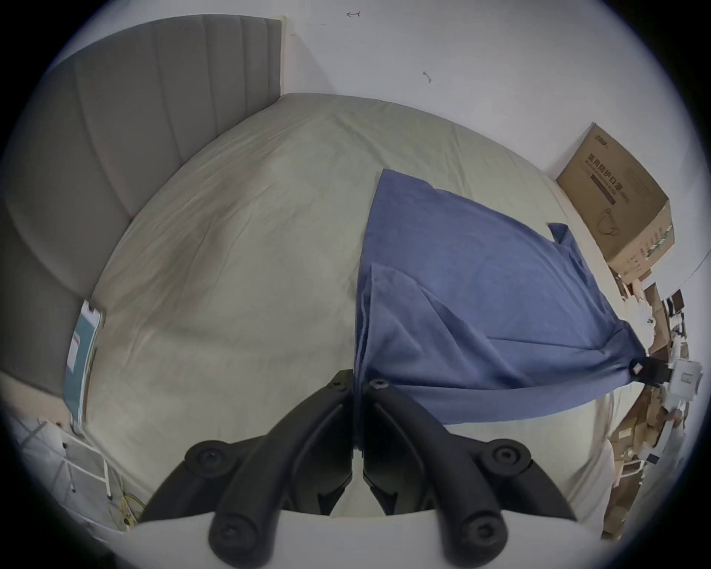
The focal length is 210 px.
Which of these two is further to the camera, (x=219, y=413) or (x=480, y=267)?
(x=480, y=267)

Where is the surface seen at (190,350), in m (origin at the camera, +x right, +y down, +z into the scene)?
(-0.154, 0.061, 0.151)

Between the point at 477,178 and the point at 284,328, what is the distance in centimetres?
49.0

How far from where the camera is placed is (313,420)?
0.06 meters

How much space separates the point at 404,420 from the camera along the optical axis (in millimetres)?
63

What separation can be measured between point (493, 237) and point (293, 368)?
31.6 centimetres

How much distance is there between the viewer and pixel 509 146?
69.5 centimetres

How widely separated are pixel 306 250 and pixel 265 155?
0.795ft

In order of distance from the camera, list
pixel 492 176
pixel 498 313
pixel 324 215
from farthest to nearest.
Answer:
pixel 492 176 > pixel 324 215 > pixel 498 313

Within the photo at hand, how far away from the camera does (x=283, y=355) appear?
0.549ft

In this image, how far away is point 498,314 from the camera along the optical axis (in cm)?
20.7

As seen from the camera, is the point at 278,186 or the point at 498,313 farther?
the point at 278,186

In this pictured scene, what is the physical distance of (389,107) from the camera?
1.913 ft

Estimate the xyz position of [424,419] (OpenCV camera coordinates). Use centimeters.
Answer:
(2.4, 4.7, 6.2)

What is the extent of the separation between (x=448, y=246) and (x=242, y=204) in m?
0.28

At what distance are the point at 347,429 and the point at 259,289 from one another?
15.6cm

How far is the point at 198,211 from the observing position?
0.23 m

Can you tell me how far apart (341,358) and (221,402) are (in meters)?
0.11

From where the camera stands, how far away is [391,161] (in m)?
0.35

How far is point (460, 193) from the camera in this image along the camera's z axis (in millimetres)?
334

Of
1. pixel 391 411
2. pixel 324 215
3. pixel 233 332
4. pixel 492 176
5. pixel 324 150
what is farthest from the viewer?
pixel 492 176

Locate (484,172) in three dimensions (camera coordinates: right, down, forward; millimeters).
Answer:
(329, -290, 423)
